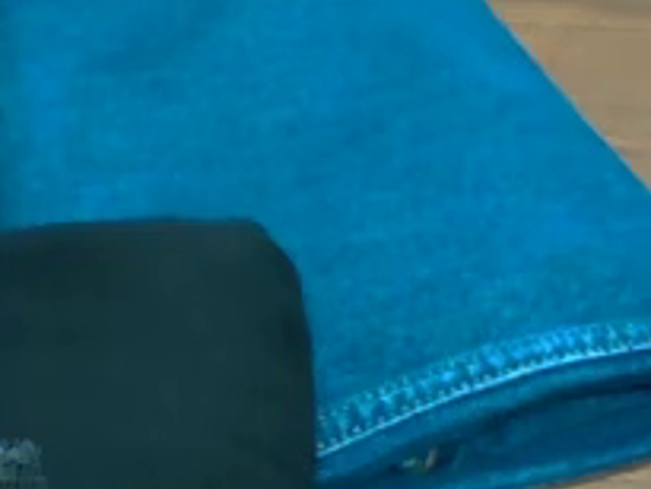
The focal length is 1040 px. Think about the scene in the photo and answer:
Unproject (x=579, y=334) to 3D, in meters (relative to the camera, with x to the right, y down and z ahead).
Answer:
(0.072, 0.026, 0.287)

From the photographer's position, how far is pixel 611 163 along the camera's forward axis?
36.1cm

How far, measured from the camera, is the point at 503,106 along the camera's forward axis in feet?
1.231

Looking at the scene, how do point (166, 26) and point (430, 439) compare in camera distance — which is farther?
point (166, 26)

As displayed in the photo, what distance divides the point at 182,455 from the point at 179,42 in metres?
0.222

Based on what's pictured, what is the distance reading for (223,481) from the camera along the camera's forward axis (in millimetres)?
222

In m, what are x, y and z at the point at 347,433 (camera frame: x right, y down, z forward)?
(0.007, 0.048, 0.277)

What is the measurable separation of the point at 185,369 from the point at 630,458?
142 mm

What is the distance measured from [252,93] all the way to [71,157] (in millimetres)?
66

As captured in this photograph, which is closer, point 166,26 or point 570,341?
point 570,341

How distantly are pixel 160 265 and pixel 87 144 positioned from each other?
118 millimetres

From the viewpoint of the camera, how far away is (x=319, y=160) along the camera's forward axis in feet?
1.163

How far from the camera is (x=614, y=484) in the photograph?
0.307 metres

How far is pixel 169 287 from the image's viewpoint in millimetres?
258

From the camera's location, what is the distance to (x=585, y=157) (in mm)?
358

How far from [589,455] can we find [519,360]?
0.046 metres

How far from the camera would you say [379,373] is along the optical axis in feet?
0.934

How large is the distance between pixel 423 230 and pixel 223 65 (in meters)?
0.121

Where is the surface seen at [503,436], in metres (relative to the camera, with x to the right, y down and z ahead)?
(0.050, 0.054, 0.291)

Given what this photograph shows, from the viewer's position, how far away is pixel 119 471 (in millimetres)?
224
